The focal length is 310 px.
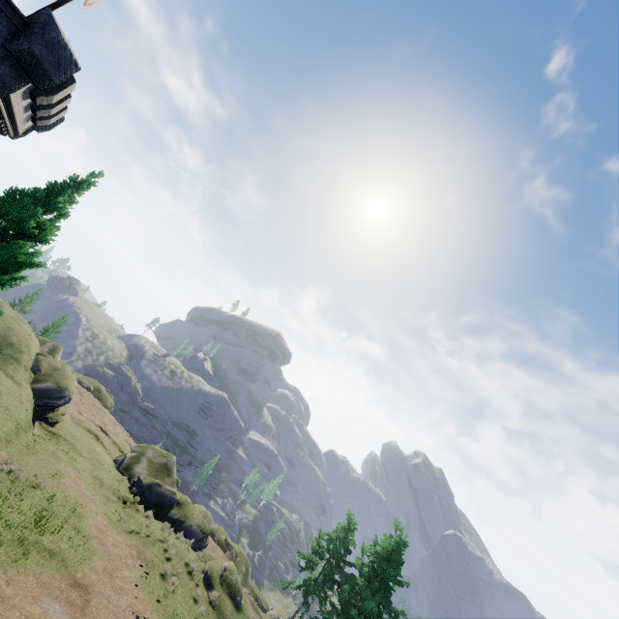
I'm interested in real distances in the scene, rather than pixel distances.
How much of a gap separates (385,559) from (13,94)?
34.2m

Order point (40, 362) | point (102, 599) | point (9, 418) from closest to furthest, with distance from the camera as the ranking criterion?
point (102, 599) → point (9, 418) → point (40, 362)

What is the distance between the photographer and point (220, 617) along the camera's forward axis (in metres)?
23.4

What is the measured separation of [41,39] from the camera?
10914mm

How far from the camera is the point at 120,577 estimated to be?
2106 centimetres

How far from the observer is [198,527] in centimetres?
3269

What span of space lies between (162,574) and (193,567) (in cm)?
301

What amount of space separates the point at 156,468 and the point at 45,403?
52.1 ft

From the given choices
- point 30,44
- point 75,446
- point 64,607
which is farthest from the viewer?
point 75,446

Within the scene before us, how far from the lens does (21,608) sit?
14391mm

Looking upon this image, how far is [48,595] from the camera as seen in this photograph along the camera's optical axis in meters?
16.2

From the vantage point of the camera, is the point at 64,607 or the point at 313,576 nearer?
the point at 64,607

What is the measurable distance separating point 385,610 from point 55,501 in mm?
25725

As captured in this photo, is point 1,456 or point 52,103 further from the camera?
point 1,456

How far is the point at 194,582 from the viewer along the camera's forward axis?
24625mm

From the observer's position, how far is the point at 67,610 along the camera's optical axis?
53.1ft

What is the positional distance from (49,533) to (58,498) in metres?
5.72

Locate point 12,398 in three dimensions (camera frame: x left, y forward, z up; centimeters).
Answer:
(2952, 3072, -888)

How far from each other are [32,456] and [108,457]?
17.5 m

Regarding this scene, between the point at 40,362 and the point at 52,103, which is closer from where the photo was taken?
the point at 52,103

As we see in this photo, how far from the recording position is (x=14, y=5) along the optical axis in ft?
35.0

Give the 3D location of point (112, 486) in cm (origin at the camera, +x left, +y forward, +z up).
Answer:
(2162, 3400, -1950)

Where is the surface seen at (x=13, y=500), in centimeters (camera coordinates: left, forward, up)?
(1944, 2030, -1253)
